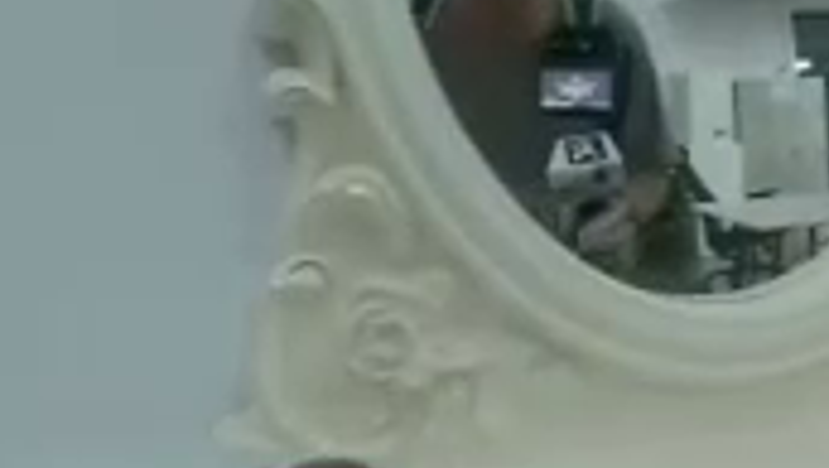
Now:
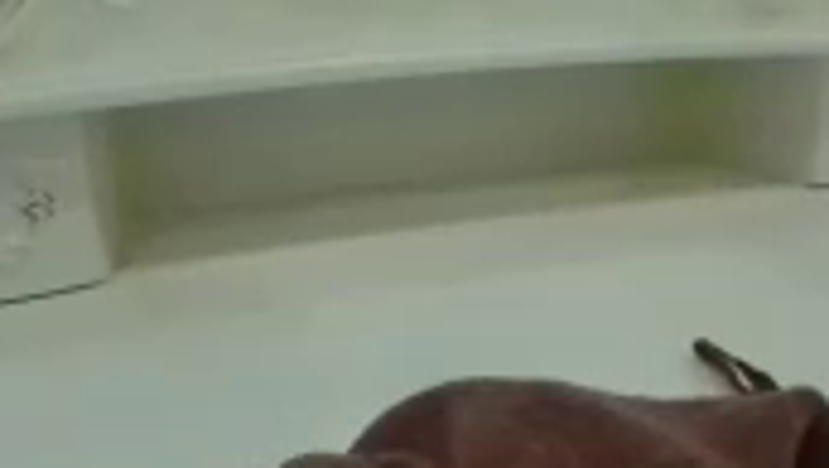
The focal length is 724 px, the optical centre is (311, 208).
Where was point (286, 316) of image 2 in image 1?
out of view
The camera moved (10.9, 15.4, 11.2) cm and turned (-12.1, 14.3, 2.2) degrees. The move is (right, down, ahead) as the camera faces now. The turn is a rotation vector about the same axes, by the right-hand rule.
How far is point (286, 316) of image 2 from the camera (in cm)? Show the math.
Same point in image 1: out of view, so can't triangulate
Depth by eye ≈ 27.8 cm
